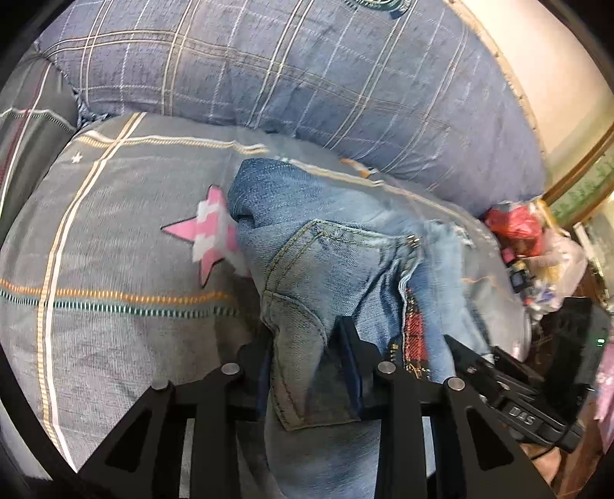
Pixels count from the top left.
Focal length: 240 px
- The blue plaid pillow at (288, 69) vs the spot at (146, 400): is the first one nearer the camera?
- no
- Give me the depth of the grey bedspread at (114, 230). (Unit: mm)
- 135mm
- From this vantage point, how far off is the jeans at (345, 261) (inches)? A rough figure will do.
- 5in
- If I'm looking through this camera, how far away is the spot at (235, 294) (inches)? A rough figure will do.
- 6in
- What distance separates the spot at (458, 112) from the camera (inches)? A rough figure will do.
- 14in
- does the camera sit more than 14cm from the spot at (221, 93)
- yes
